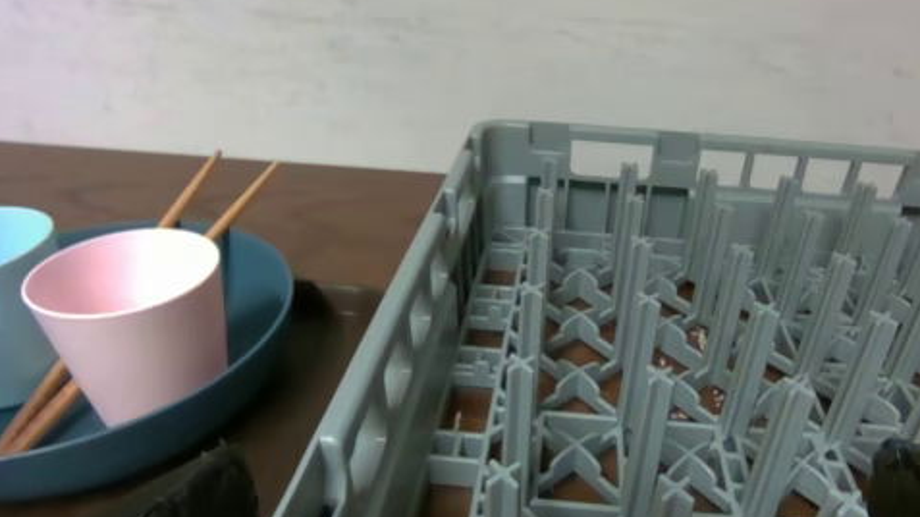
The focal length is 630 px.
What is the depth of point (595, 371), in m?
0.345
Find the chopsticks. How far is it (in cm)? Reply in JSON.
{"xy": [193, 188], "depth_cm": 42.0}
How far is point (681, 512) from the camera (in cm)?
19.2
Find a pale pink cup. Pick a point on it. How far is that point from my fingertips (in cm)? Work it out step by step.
Where the fingertips would meet: pixel (546, 498), depth ≈ 9.5 cm
Pale pink cup: pixel (130, 319), depth ≈ 25.5 cm
Forward = object depth − fingertip depth = 25.5 − 9.5 = 16.0 cm
Right of the fingertips ≈ -17.1 cm
Down from the fingertips ≈ -1.4 cm
Distance = √(forward² + right² + down²) = √(16.0² + (-17.1)² + (-1.4)²) = 23.5 cm
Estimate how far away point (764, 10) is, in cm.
52.9
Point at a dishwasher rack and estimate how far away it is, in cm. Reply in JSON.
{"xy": [747, 406], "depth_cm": 30.9}
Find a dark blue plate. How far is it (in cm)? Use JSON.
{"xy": [130, 446], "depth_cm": 26.1}
